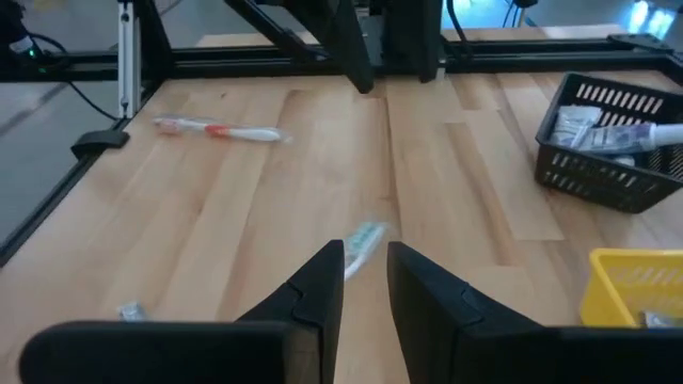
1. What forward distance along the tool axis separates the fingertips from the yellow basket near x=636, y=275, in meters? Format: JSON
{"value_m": 0.087}
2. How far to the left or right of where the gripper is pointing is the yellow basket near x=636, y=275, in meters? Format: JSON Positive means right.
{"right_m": 0.175}
